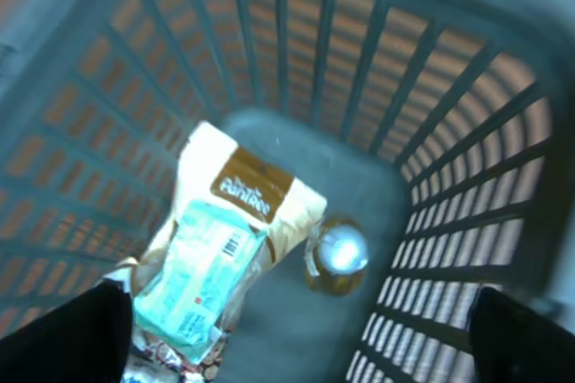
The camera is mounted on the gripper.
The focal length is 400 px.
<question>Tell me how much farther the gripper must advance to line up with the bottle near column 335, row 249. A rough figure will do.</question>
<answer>12 centimeters.</answer>
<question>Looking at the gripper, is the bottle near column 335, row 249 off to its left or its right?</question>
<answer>Right.</answer>
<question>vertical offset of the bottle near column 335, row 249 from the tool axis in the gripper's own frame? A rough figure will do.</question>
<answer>Down: 8 centimeters.</answer>
